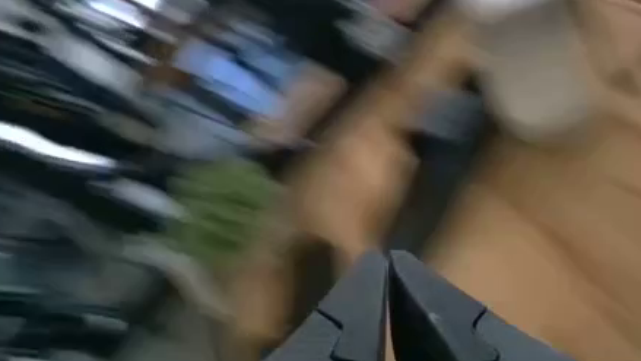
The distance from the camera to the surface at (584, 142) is 40 centimetres.
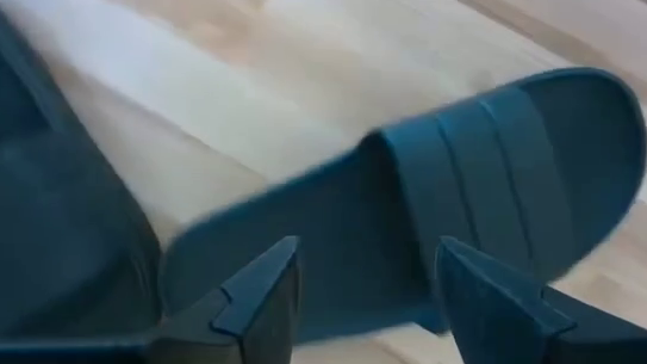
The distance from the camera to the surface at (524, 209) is 17 centimetres.
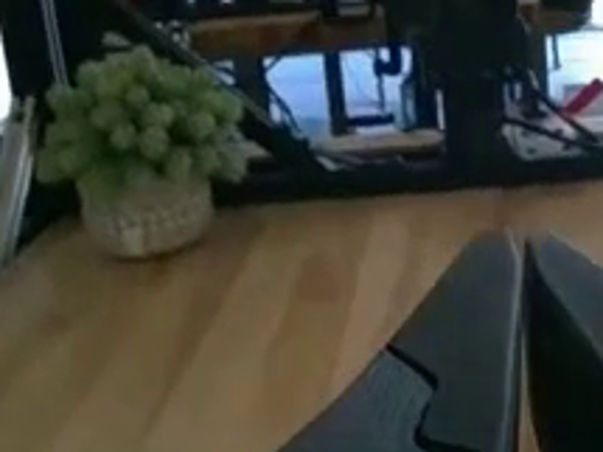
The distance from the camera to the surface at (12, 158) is 76 centimetres.
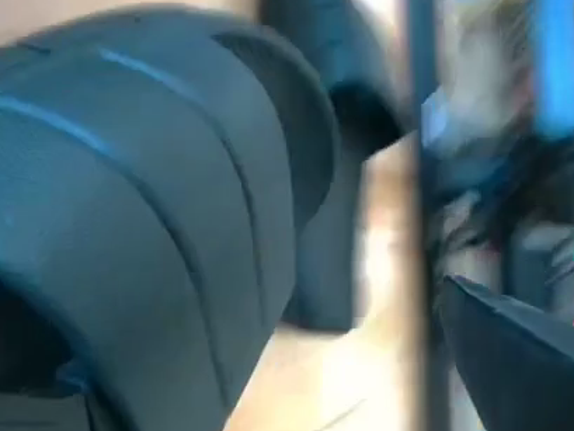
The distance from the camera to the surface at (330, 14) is 25 centimetres.
